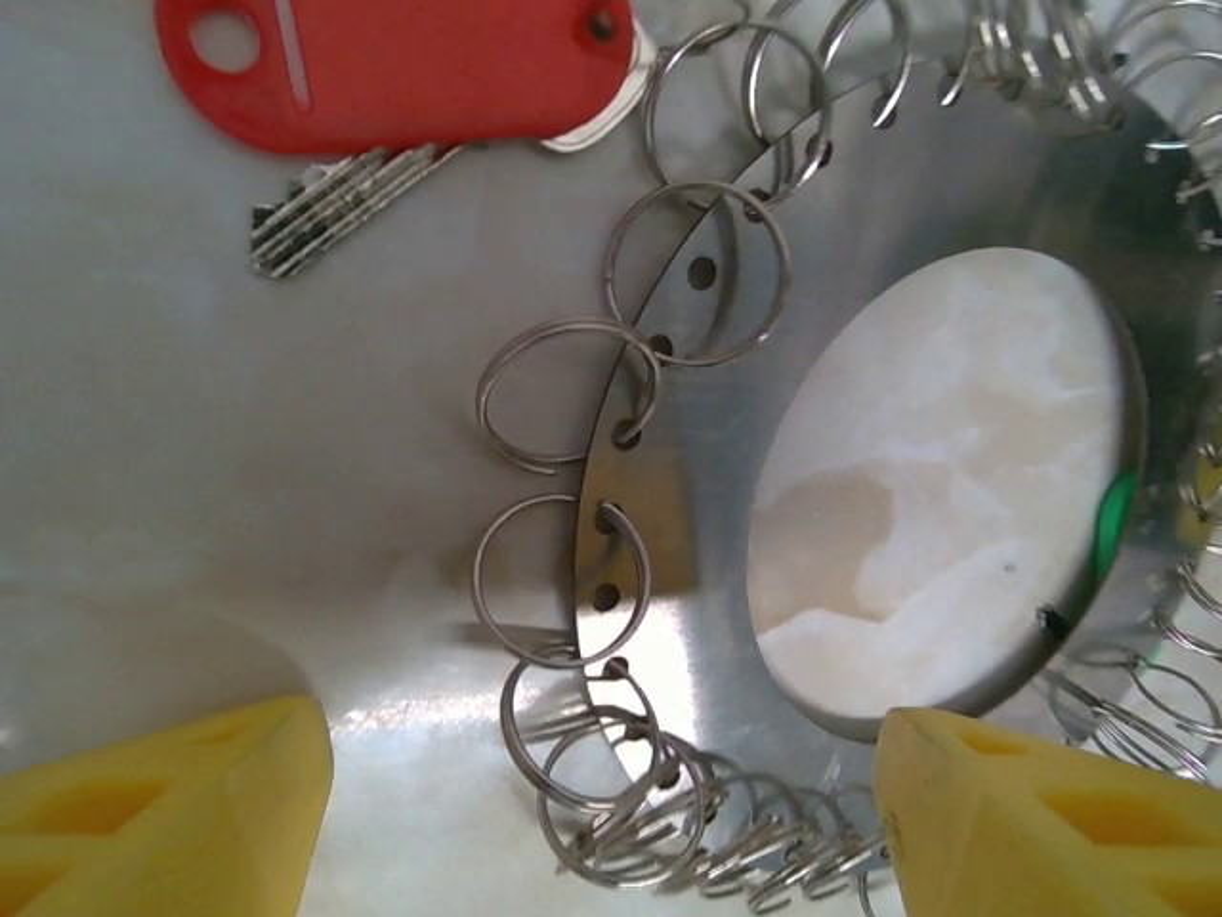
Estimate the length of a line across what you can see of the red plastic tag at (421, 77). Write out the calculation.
True size ≈ 4.7 cm
Edges: (174, 77), (623, 77)
Size in the image = 623 − 174 = 449 px
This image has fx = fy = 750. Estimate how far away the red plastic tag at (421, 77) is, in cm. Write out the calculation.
Depth = focal length × true size ÷ size in the image = 750 × 4.7 ÷ 449 = 7.9 cm
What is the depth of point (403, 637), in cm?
9.7
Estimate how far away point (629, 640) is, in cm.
11.1
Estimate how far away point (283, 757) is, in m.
0.082
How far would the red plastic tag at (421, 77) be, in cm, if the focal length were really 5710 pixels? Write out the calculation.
Depth = focal length × true size ÷ size in the image = 5710 × 4.7 ÷ 449 = 59.8 cm
